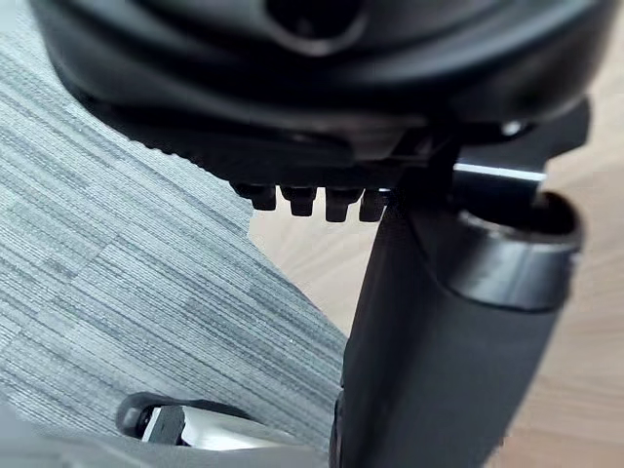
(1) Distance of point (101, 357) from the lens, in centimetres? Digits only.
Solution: 42.0
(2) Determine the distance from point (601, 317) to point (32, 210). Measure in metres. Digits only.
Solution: 0.681
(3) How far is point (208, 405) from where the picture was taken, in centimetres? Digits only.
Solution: 44.7
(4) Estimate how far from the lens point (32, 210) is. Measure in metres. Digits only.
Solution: 0.443
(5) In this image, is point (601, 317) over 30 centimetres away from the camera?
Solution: nope
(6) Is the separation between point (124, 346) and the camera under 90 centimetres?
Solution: yep
